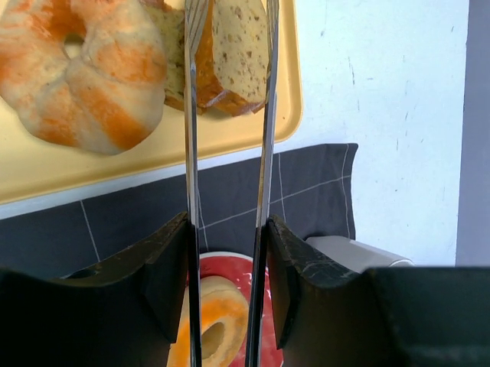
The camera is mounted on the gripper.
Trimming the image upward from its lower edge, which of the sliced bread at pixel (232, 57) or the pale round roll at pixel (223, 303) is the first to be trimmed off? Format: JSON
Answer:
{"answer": "the pale round roll"}
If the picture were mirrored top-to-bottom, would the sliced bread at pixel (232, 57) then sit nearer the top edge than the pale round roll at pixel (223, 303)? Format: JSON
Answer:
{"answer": "no"}
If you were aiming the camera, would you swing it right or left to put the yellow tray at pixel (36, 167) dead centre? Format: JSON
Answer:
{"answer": "left"}
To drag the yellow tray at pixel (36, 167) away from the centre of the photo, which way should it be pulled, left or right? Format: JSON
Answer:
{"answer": "left"}
